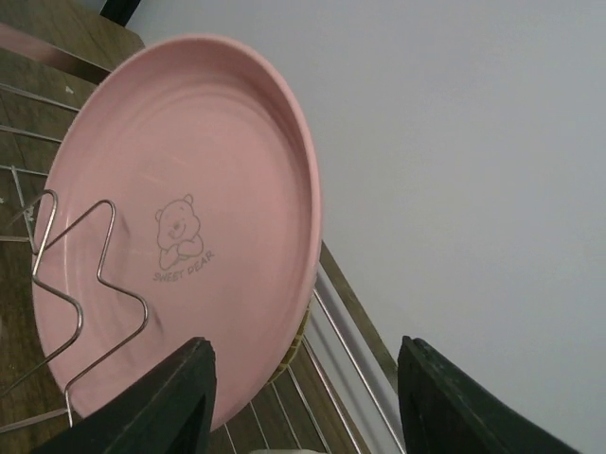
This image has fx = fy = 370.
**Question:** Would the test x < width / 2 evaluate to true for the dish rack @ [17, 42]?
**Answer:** yes

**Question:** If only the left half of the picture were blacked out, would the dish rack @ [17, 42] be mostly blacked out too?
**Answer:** yes

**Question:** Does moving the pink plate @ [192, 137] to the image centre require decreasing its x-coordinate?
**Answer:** no

